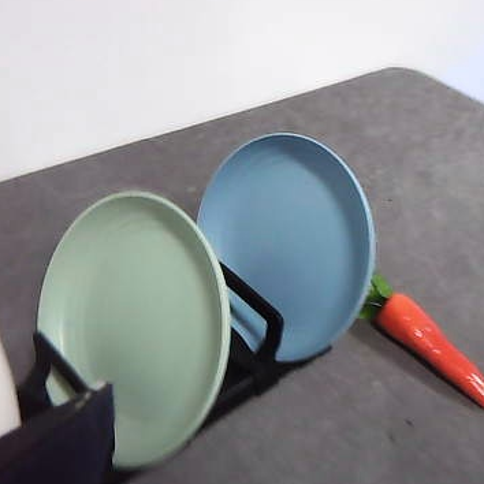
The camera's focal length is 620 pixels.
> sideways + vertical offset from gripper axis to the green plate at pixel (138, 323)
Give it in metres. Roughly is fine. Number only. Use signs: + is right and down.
-0.15, 0.13
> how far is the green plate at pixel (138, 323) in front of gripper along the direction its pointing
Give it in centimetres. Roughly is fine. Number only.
33
